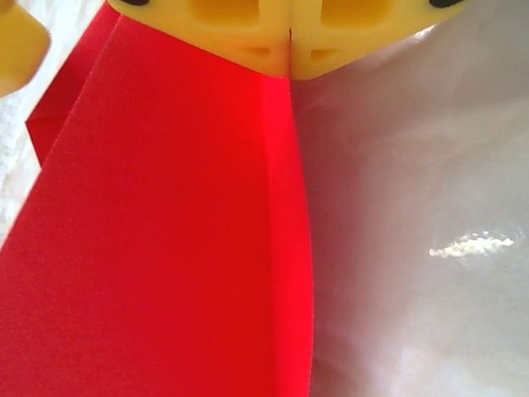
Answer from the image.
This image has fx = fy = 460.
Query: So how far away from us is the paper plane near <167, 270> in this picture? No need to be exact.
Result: 9cm or so.
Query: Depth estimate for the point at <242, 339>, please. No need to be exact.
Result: Maybe 10cm.
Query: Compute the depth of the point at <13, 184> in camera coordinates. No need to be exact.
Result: About 28cm from the camera.
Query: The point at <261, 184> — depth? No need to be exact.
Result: 11cm from the camera.
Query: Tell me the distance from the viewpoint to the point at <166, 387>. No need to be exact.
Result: About 9cm.
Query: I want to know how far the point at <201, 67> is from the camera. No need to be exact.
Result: Close to 10cm.
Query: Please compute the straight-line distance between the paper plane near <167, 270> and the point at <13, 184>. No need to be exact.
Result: It comes to 23cm.
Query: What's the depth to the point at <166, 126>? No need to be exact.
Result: That's 10cm.
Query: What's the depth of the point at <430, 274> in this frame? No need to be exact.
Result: Approximately 9cm.
